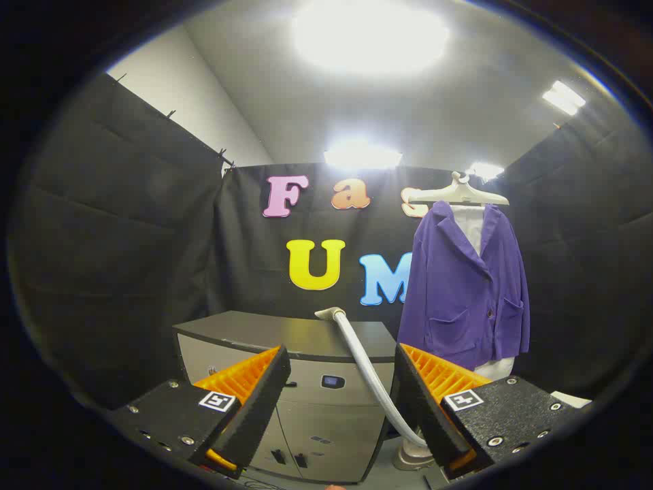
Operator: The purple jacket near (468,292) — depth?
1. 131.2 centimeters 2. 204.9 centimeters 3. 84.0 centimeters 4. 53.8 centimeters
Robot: 4
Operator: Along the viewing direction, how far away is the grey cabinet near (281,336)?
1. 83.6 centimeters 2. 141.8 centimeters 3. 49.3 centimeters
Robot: 3
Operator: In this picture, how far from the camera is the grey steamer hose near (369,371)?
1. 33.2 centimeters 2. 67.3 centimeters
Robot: 1
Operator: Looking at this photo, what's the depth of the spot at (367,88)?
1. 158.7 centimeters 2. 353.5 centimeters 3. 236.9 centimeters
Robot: 1
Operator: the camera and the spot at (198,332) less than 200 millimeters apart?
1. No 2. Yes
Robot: 1
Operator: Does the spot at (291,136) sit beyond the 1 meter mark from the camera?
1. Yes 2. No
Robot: 1
